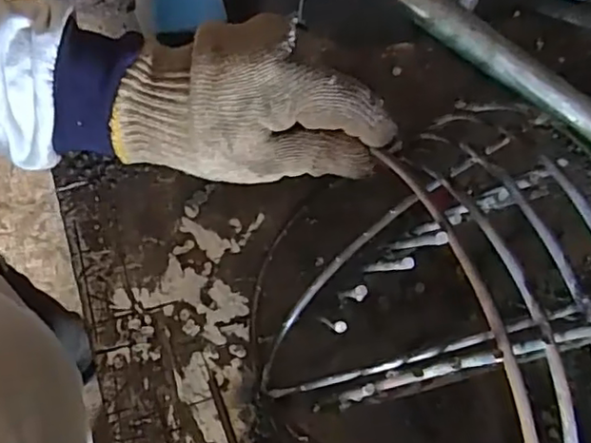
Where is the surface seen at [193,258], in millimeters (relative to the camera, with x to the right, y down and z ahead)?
(-61, 22, 362)

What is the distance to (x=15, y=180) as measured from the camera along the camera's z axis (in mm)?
1253

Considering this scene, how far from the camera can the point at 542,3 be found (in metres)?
0.402

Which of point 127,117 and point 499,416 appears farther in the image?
point 499,416

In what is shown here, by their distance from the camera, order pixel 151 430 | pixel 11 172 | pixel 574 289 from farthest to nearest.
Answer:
pixel 11 172, pixel 151 430, pixel 574 289

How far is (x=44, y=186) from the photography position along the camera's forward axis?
1.258 m

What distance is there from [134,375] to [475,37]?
28.4 cm

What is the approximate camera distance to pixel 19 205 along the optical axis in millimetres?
1240

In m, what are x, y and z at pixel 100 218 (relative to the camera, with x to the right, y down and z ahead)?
(-0.116, -0.002, 0.359)

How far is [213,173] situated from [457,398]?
193mm

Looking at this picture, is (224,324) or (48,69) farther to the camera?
(224,324)

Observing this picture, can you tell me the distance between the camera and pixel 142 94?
31.2cm

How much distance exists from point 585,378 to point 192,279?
241 millimetres

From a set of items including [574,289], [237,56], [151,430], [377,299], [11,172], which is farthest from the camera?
[11,172]

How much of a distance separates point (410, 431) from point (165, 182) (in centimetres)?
20.5

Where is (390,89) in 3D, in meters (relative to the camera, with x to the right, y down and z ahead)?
(0.059, -0.082, 0.402)

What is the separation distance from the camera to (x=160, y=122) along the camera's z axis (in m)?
0.315

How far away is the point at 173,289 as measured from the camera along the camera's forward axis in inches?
13.97

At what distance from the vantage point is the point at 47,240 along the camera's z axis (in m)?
1.238

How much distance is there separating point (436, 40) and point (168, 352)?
0.828 ft

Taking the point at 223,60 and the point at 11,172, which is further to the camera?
the point at 11,172

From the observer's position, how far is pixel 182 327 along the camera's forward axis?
13.85 inches

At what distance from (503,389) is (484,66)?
0.641ft
